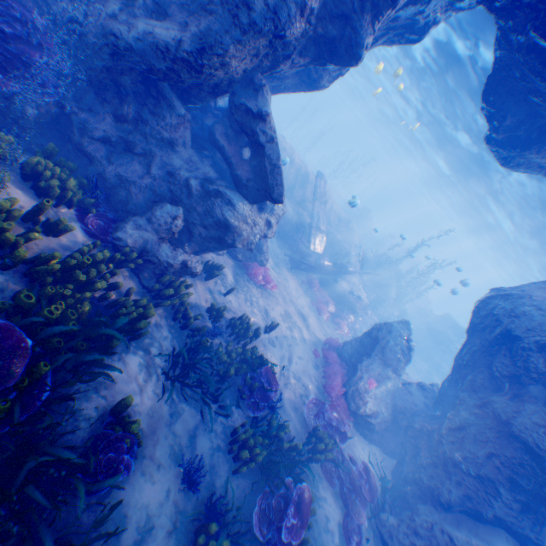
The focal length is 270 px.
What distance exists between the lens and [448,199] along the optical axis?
40.9 m

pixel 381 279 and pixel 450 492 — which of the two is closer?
pixel 450 492

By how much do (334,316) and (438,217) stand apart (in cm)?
6388

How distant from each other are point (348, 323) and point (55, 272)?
16.9 m

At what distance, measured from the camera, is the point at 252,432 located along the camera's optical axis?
273 inches

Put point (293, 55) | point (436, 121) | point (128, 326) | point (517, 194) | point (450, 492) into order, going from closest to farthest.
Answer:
1. point (128, 326)
2. point (293, 55)
3. point (450, 492)
4. point (517, 194)
5. point (436, 121)

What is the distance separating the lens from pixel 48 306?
14.2ft

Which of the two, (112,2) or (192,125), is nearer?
(112,2)

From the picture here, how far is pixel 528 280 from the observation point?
1335 inches

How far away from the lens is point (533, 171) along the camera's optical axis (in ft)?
28.7

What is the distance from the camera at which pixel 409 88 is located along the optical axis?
884 inches

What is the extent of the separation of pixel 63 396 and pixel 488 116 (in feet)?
39.9

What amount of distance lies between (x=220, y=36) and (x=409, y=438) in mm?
13910

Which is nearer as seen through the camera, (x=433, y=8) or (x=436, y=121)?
(x=433, y=8)

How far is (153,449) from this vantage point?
17.0 ft

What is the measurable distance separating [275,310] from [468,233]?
48.6m

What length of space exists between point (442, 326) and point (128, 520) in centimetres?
3553

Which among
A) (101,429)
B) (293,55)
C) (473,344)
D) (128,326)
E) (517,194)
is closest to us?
(101,429)

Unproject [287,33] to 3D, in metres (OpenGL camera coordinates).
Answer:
(0.31, 5.33, -6.08)

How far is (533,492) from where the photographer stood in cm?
669

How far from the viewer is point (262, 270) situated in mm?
11859

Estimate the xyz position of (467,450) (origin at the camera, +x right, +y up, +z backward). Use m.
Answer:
(5.68, -5.20, -7.98)

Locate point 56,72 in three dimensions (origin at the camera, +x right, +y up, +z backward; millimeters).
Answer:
(-5341, 4941, -6742)
